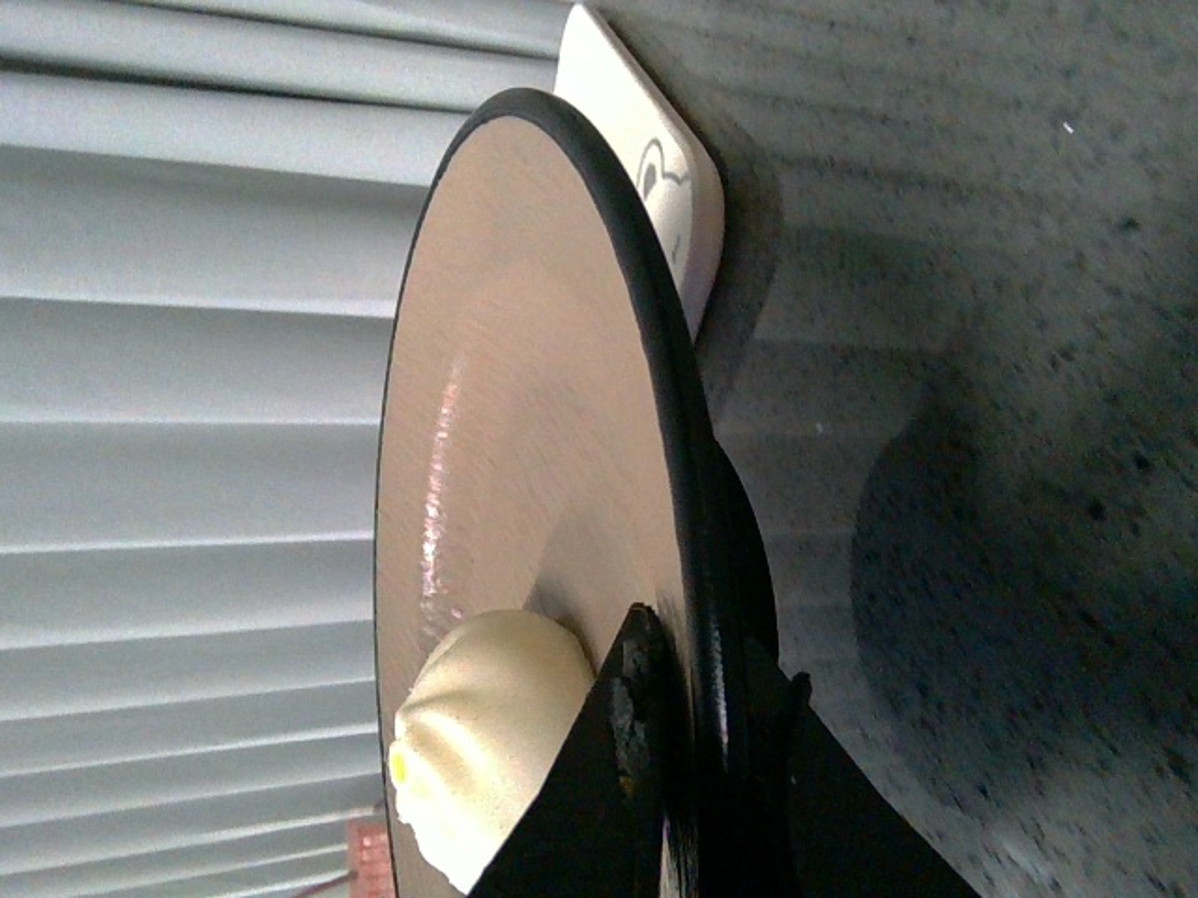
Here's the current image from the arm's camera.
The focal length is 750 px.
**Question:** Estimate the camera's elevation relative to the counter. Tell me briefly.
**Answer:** The camera is at 4.2 in.

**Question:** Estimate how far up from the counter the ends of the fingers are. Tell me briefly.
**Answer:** I'd estimate 2.8 in.

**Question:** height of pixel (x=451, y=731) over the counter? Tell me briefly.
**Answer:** Its height is 3.8 in.

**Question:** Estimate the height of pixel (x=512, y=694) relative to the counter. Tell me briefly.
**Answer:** Its height is 3.3 in.

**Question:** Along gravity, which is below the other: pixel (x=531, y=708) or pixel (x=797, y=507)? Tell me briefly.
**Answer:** Pixel (x=797, y=507) is lower.

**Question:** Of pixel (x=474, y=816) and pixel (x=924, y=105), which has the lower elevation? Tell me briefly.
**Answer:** It's pixel (x=924, y=105).

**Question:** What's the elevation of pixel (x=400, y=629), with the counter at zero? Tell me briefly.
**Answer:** It's 4.1 in up.

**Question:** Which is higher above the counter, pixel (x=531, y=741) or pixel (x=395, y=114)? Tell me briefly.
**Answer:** It's pixel (x=395, y=114).

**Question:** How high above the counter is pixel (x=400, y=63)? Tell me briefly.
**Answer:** It's 4.3 in up.

